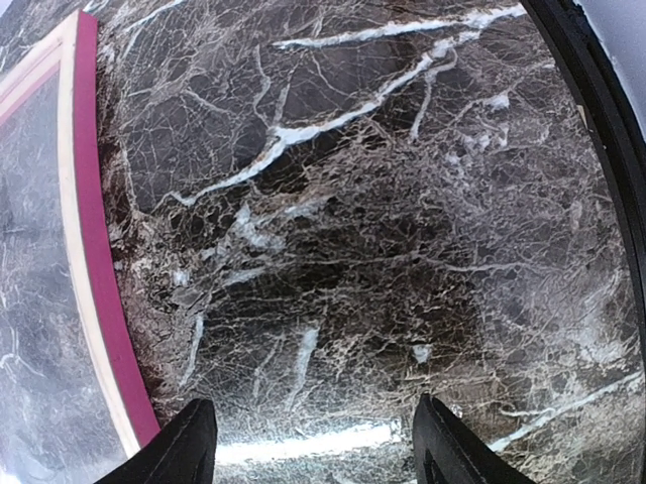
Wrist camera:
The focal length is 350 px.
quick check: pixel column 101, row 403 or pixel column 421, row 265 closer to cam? pixel column 421, row 265
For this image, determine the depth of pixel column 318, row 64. ~13.6 cm
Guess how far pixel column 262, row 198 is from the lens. ~14.3 cm
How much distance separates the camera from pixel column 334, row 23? ~13.4 cm
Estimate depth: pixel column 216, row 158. ~14.8 cm
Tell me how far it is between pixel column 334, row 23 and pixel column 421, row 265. ~11.2 cm
